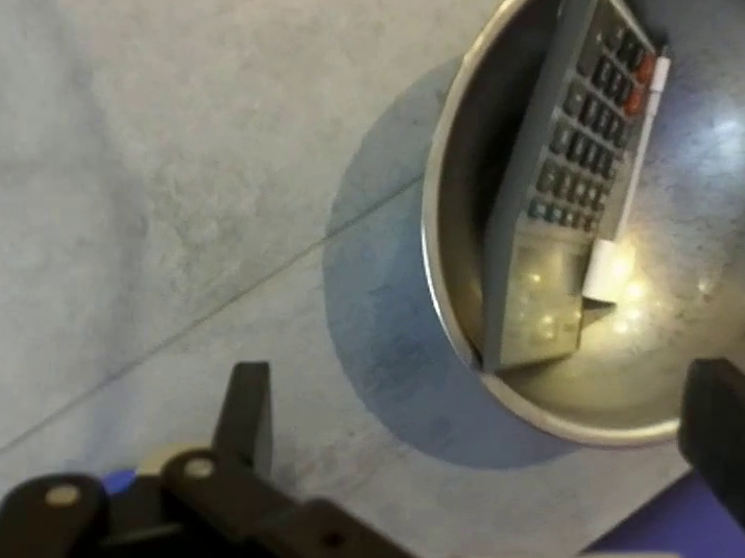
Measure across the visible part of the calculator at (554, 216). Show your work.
Physical size ≈ 14.5 cm
Edges: (503, 368), (627, 7)
Apparent size = √((627 − 503)² + (368 − 7)²) = 382 px
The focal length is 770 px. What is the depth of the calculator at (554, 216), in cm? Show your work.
Depth = focal length × physical size / apparent size = 770 × 14.5 / 382 = 29.2 cm
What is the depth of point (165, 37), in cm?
30.3
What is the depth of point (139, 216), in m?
0.315
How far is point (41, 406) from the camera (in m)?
0.321
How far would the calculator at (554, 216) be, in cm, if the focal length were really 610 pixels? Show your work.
Depth = focal length × physical size / apparent size = 610 × 14.5 / 382 = 23.2 cm
